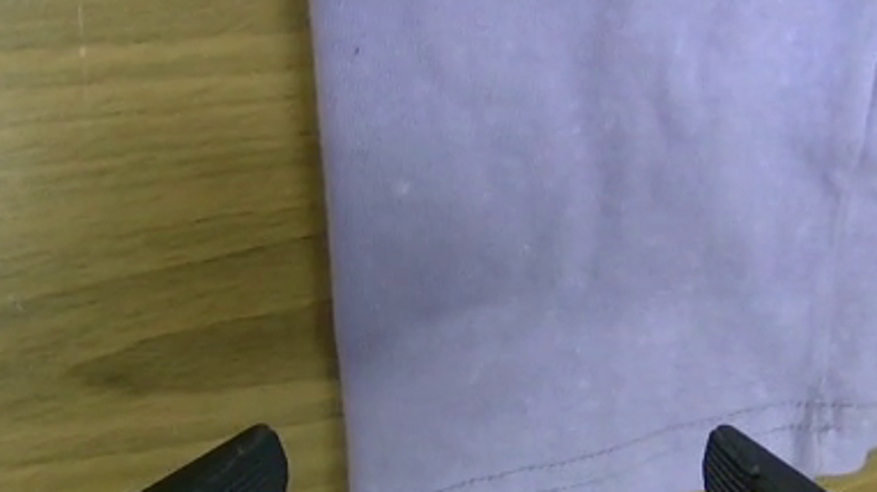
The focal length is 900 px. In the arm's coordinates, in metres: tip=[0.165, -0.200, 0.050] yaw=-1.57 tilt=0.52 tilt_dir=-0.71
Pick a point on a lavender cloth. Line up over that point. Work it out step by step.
Lavender cloth: at (666, 35)
Going straight down, the gripper lands at: (426, 343)
Gap right in the picture ≈ 0.050 m
Gap up in the picture ≈ 0.057 m
Picture right, in the arm's axes = (cos(yaw), sin(yaw)) = (cos(-1.57), sin(-1.57)) = (0.001, -1.000)
Picture up, in the arm's axes = (-sin(yaw), cos(yaw)) = (1.000, 0.001)
Move = gap right * picture right + gap up * picture up = 0.050 * (0.001, -1.000) + 0.057 * (1.000, 0.001) = (0.057, -0.050) m
Target = tip + move = (0.165, -0.200) + (0.057, -0.050) = (0.222, -0.250) m
Length of the move = sqrt(0.057^2 + (-0.050)^2) = 0.076 m
Lined up before the move (within 0.02 m)? 0.076 >= 0.02, so no
